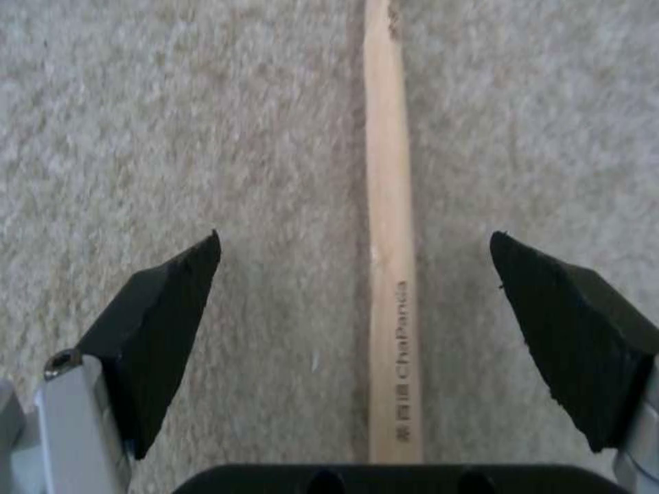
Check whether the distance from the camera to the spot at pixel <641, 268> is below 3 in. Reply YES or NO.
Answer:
NO
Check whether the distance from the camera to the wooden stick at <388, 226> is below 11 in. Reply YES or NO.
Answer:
YES
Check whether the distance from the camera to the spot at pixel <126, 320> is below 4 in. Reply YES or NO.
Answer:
YES
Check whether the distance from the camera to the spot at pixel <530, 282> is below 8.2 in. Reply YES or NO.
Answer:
YES
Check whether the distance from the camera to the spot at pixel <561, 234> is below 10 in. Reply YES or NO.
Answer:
YES
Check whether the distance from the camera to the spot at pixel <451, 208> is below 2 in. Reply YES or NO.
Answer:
NO
